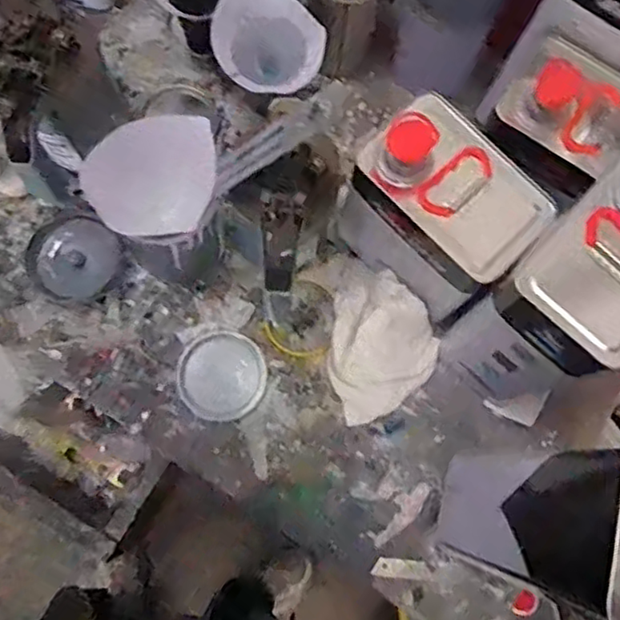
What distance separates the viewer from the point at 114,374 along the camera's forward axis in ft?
2.253

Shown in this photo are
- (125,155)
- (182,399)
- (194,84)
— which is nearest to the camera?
(125,155)

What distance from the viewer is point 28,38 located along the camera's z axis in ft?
1.892

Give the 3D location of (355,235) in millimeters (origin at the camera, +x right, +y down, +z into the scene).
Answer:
(49, -80, 689)

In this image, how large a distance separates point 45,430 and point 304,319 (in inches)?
15.92

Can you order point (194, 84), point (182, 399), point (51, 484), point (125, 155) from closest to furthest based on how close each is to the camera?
1. point (125, 155)
2. point (182, 399)
3. point (194, 84)
4. point (51, 484)

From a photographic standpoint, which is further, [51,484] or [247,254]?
[51,484]

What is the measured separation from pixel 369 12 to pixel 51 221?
42.0 centimetres

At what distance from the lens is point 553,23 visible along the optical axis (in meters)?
0.582

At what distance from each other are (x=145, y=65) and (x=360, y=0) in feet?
0.919

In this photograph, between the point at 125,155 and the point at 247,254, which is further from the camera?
the point at 247,254

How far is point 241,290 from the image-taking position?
0.705 metres

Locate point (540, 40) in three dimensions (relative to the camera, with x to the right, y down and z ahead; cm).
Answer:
(21.6, -25.3, 59.7)

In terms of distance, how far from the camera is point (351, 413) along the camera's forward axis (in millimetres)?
680

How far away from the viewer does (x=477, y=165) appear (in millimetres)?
558

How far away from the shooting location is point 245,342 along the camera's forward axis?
2.254ft

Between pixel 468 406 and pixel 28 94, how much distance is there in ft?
1.748

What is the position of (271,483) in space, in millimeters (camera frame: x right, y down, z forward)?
(-40, 184, 673)

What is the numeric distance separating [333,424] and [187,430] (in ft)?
0.514

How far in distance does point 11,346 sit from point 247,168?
34.3cm

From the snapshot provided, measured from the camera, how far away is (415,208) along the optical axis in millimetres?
561

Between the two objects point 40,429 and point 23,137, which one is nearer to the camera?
point 23,137

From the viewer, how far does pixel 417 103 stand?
1.853ft
